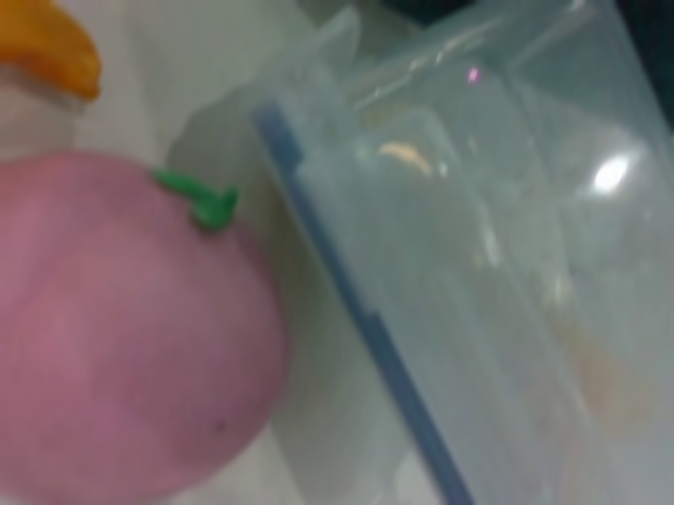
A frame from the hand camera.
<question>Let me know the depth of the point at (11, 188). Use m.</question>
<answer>Along the camera's viewing axis, the point at (11, 188) is 0.108m out.</answer>
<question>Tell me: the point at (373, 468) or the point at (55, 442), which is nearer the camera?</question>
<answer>In this photo, of the point at (373, 468) and the point at (55, 442), the one closer to the camera is the point at (55, 442).</answer>
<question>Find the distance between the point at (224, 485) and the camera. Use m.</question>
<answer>Measured from the camera, the point at (224, 485) is 0.199m away.</answer>
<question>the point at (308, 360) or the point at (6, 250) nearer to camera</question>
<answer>Looking at the point at (308, 360) and the point at (6, 250), what sits nearer the lens is the point at (6, 250).</answer>
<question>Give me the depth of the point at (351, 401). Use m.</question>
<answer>Along the camera's viewing axis, the point at (351, 401) is 0.255m out.</answer>
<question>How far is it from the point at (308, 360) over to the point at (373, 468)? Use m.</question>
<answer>A straight line from the point at (308, 360) to the point at (373, 468) would be 0.066m long.</answer>
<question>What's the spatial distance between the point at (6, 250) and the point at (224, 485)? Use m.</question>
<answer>The Euclidean distance from the point at (6, 250) to the point at (224, 485) measures 0.122m.</answer>
